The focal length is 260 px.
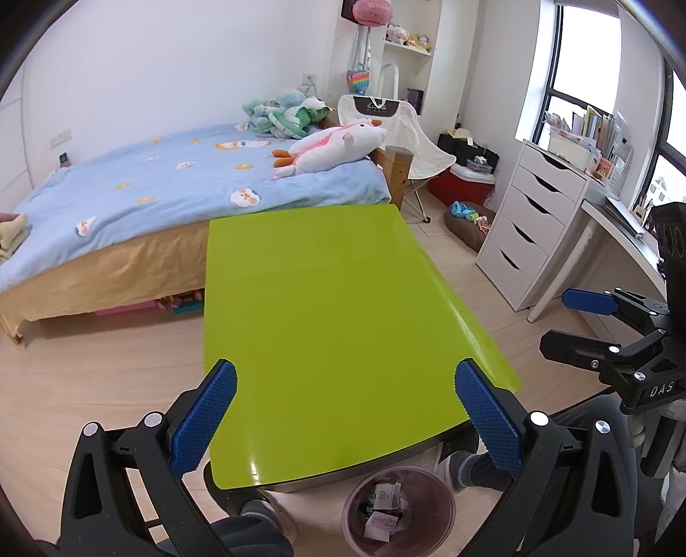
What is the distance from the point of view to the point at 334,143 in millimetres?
697

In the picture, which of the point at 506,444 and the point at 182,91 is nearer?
the point at 506,444

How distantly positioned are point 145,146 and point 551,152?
2.083 meters

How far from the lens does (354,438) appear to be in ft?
0.934

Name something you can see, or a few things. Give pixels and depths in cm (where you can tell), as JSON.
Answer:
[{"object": "glossy lime-green rectangular counter", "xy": [326, 291], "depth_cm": 45.8}, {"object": "translucent mauve round plastic bin", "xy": [356, 506]}]

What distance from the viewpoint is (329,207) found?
67.4 centimetres

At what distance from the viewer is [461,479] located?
1.448 ft

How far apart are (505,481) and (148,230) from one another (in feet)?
3.202

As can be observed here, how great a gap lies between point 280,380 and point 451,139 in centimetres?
183.8

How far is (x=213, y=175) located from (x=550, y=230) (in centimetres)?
126.5

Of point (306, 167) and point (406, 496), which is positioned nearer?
point (406, 496)

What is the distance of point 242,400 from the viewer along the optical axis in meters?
0.302

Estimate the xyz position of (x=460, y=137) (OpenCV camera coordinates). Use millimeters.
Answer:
(798, -1069, 1499)

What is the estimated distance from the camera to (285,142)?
1.093 meters

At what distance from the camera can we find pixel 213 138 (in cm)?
113.6

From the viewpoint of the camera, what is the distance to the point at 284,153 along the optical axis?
2.931ft

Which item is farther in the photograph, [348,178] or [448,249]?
[448,249]

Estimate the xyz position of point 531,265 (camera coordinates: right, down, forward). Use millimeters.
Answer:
(785, -105, 914)
